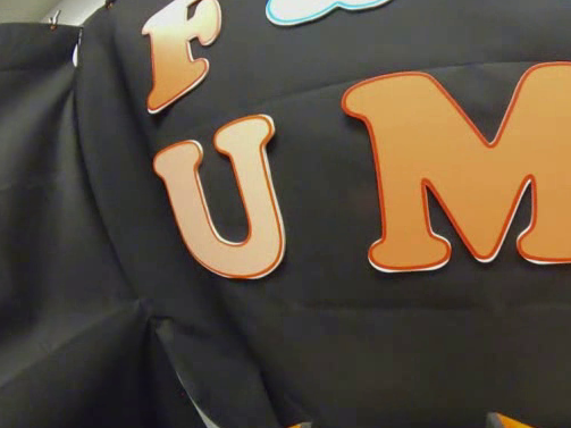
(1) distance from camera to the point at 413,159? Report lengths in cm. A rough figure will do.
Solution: 46cm or so.
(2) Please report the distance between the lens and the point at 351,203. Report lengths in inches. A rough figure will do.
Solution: Around 21in.
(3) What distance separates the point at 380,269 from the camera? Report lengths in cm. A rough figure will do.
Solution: Somewhere near 52cm.
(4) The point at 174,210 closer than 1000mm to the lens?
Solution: Yes.
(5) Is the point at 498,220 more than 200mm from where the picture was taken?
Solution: Yes.
